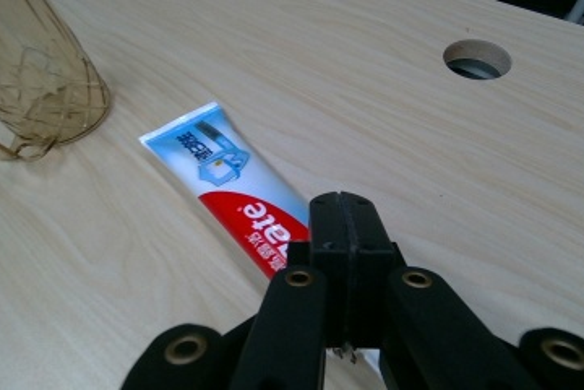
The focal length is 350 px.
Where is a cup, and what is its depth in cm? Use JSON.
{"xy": [30, 77], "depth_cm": 21.7}
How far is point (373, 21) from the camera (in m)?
0.307
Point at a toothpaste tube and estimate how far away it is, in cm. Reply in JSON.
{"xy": [253, 203], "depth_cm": 18.0}
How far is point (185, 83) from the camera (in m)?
0.283
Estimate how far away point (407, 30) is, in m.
0.296
